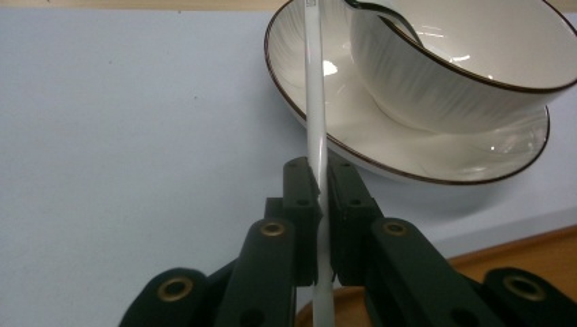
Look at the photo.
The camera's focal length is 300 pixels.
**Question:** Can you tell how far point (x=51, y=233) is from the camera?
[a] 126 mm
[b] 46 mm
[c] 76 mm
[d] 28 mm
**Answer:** a

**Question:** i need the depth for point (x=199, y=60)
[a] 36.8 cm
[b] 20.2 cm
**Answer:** b

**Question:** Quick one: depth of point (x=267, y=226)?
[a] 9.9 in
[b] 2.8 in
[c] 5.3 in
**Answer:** b

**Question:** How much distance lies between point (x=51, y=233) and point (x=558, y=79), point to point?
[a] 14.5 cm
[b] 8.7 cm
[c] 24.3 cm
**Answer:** c

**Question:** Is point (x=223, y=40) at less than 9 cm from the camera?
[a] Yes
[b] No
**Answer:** b

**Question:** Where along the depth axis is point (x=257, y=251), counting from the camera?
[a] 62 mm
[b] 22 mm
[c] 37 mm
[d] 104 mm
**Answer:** a

